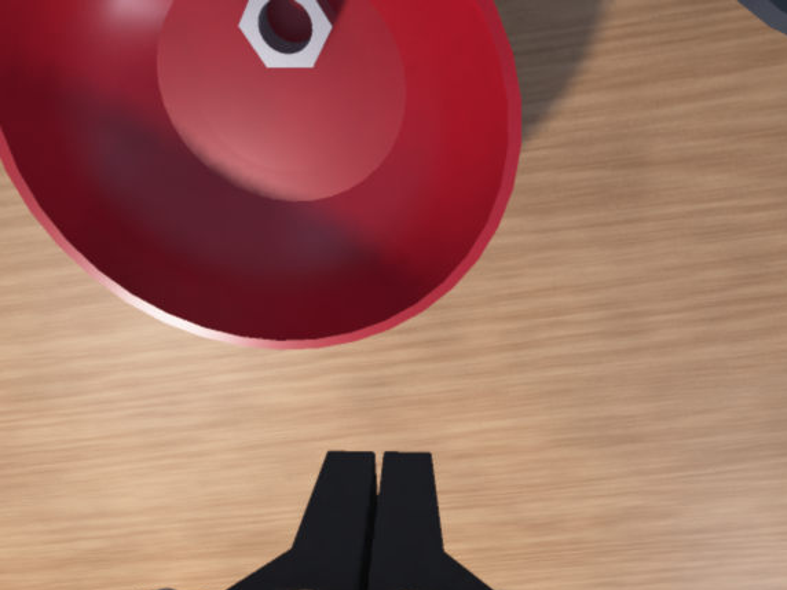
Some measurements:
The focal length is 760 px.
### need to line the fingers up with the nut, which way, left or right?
left

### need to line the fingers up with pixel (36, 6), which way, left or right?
left

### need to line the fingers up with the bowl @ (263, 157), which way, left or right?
left

